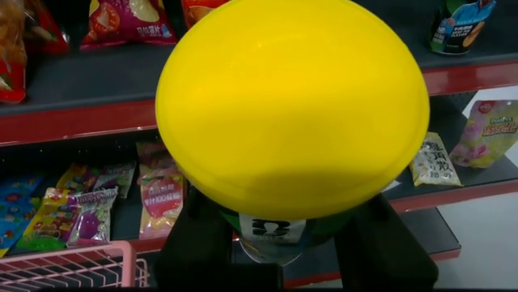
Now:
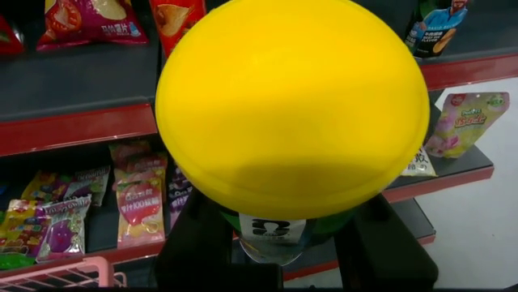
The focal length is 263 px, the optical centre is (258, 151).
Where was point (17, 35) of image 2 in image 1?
[64, 36]
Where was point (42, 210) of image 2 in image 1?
[74, 199]
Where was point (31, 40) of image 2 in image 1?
[76, 40]
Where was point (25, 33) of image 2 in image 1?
[71, 34]
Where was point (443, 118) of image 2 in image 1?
[469, 126]
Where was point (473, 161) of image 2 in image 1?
[502, 172]
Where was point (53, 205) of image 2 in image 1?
[84, 195]
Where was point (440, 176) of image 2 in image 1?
[466, 186]
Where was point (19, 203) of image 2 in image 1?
[54, 191]
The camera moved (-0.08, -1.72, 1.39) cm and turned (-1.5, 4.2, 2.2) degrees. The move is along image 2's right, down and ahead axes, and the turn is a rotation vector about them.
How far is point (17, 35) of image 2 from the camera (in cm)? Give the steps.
Same point in image 1: (64, 36)
Lens distortion: small
Corrected for the turn = (64, 36) rotated by (1.5, -4.2, -2.2) degrees = (25, 29)
Disparity in x = 25 − 17 = 8 px, too small to triangulate
Depth ≈ 42.3 cm
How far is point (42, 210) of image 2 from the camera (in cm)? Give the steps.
Same point in image 1: (74, 199)
Lens distortion: small
Corrected for the turn = (74, 199) rotated by (1.5, -4.2, -2.2) degrees = (47, 202)
Disparity in y = 202 − 210 = -8 px, too small to triangulate
Depth ≈ 66.6 cm
